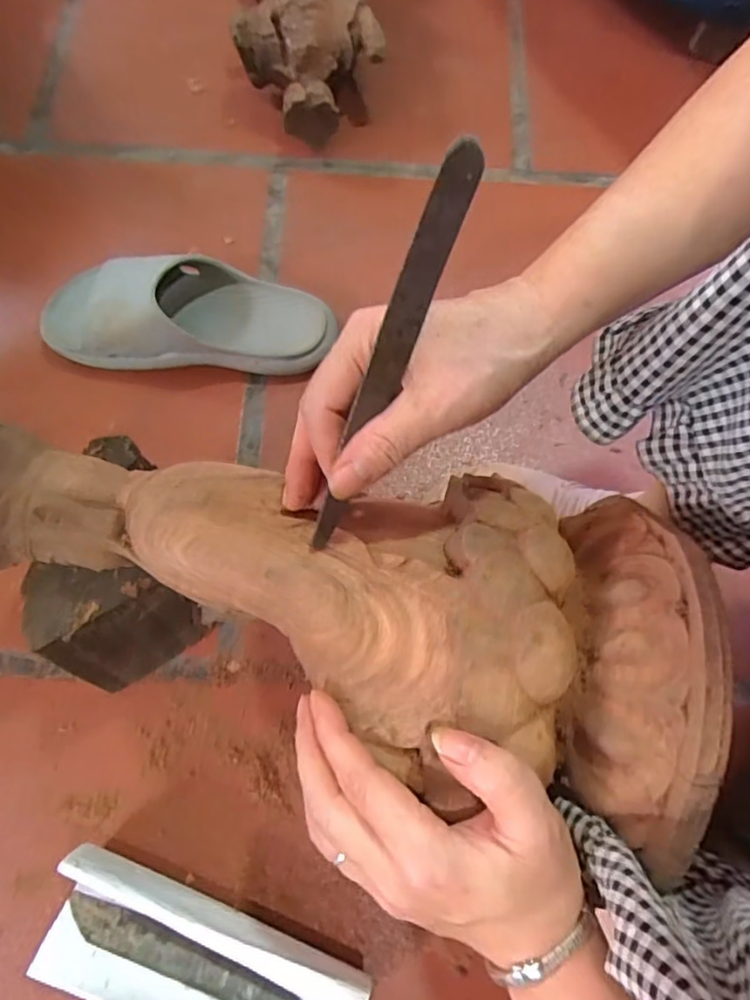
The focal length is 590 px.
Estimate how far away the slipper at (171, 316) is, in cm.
51.9
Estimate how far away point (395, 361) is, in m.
0.246
